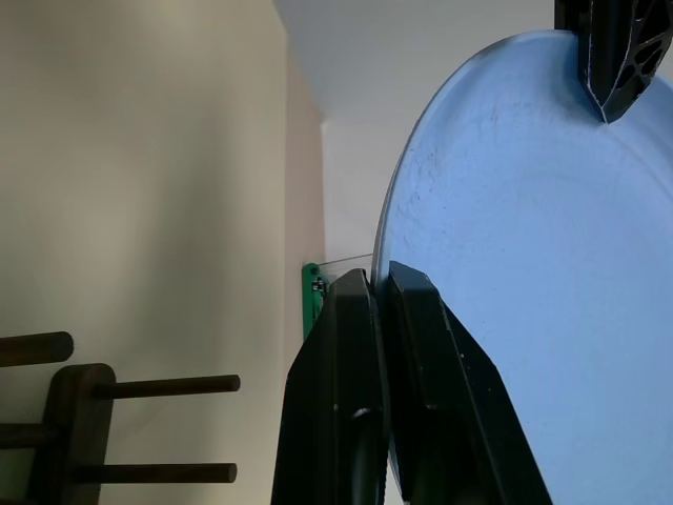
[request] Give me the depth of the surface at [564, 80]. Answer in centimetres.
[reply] Somewhere near 15cm.
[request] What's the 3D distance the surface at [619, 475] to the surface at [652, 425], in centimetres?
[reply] My estimate is 2cm.
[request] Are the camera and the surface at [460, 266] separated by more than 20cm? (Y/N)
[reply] N.
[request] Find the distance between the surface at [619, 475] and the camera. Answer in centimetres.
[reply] The surface at [619, 475] sits about 13cm away.
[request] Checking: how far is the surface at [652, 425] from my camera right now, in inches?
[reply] Close to 5in.
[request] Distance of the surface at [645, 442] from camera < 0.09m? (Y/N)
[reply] N.
